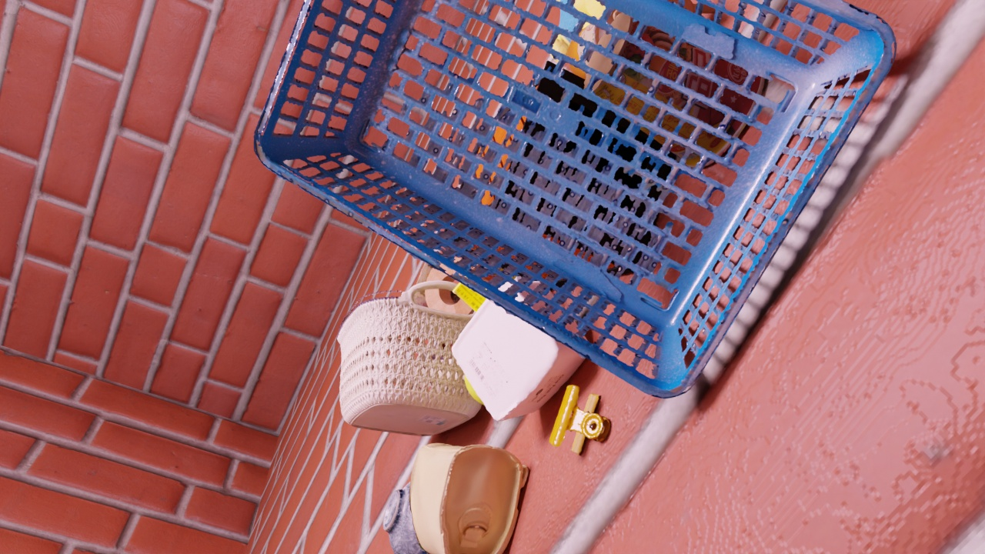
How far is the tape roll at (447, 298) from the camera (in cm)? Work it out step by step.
Endpoints: (429, 268), (471, 313)
Physical size ≈ 8.9 cm
Size in the image = √((471 − 429)² + (313 − 268)²) = 62 px
Focal length ≈ 710 px
Distance from the camera = focal length × physical size ÷ size in the image = 710 × 8.9 ÷ 62 = 101.9 cm
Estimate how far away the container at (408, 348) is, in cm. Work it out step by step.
Endpoints: (423, 281), (422, 435)
Physical size ≈ 19.2 cm
Size in the image = √((423 − 422)² + (435 − 281)²) = 154 px
Distance from the camera = focal length × physical size ÷ size in the image = 710 × 19.2 ÷ 154 = 88.5 cm
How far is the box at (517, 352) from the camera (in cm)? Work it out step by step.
Endpoints: (460, 333), (555, 393)
Physical size ≈ 10.7 cm
Size in the image = √((555 − 460)² + (393 − 333)²) = 112 px
Distance from the camera = focal length × physical size ÷ size in the image = 710 × 10.7 ÷ 112 = 67.8 cm
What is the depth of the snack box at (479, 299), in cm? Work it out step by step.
Endpoints: (456, 297), (521, 296)
Physical size ≈ 6.9 cm
Size in the image = √((521 − 456)² + (297 − 296)²) = 65 px
Distance from the camera = focal length × physical size ÷ size in the image = 710 × 6.9 ÷ 65 = 75.4 cm
